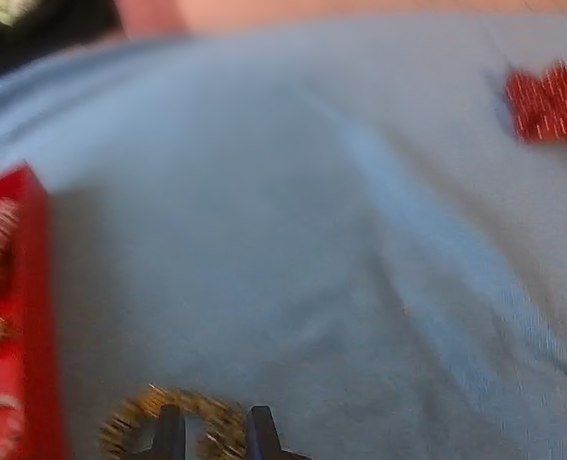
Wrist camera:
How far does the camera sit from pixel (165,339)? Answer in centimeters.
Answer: The camera is 20.0 centimeters from pixel (165,339).
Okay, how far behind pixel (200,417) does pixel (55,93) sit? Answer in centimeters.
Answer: Looks like 29.6 centimeters.
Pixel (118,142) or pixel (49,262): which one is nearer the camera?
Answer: Closer: pixel (49,262)
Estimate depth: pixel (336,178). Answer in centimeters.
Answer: Estimated at 25.8 centimeters.
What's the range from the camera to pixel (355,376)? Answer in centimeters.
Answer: Close to 17.1 centimeters.
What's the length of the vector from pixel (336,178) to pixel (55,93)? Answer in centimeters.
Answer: Roughly 38.3 centimeters.
